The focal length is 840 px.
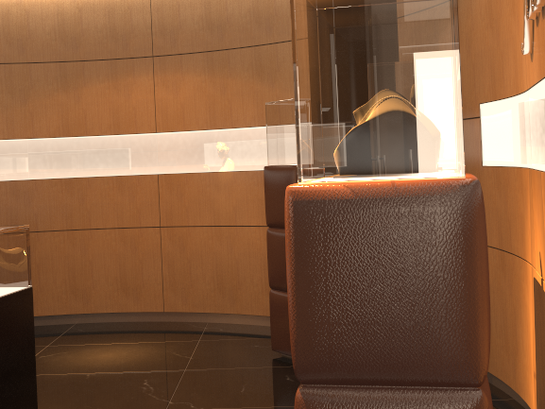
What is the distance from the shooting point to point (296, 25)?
2.03m

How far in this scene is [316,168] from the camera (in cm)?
204

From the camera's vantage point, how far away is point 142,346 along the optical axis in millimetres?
7229

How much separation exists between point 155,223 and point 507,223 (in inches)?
159

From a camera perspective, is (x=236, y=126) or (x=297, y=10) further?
(x=236, y=126)

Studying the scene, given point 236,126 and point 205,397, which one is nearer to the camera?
point 205,397

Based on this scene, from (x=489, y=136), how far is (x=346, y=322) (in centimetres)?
357

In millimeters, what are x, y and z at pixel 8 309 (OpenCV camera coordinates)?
(-1502, 594, 4769)

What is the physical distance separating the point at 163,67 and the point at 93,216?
1.62 m

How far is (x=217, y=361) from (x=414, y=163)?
484 centimetres

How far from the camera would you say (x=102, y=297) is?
8.30 meters

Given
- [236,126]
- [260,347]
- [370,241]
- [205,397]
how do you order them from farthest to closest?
[236,126] > [260,347] > [205,397] > [370,241]

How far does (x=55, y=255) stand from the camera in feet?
27.1

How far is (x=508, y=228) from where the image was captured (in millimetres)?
5040

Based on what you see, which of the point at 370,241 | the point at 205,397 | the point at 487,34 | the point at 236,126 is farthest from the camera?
the point at 236,126

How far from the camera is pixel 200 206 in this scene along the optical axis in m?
8.03

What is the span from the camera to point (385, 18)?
1988 millimetres

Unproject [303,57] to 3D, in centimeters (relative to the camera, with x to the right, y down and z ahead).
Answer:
(8, -36, 203)

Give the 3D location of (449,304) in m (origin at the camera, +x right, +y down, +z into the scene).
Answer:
(0.41, 0.23, 1.96)

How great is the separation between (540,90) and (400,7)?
6.48 ft

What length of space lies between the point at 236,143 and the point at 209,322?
1.76 m

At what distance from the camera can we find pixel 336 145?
6.66 feet

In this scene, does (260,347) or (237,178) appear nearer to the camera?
(260,347)
